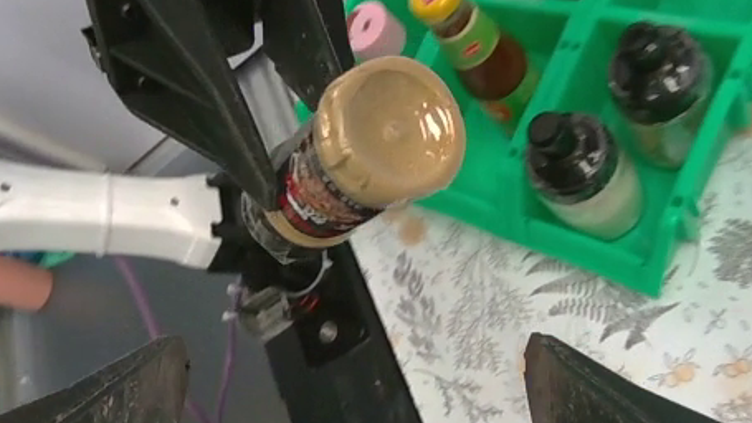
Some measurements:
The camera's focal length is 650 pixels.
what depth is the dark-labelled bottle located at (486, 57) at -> 45.1 cm.
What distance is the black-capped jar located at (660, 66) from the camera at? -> 38.8 cm.
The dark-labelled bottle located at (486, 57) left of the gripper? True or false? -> False.
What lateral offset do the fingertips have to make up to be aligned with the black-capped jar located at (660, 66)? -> Right by 18.1 cm.
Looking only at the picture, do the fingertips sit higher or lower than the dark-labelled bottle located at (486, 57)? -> Lower.
